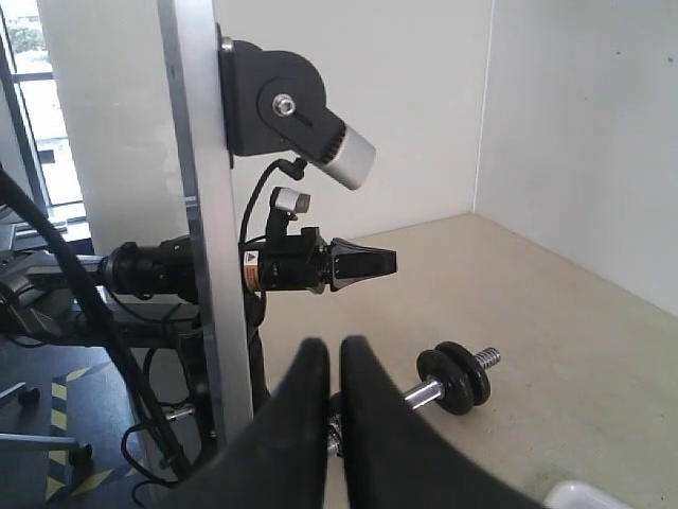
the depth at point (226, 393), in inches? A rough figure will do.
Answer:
roughly 11 in
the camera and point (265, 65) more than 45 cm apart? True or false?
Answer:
false
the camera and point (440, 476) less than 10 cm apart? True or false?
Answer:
true
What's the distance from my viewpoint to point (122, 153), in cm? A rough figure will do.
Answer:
roughly 92 cm
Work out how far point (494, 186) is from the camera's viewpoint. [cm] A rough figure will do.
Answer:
roughly 124 cm
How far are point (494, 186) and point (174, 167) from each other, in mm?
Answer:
roughly 728 mm
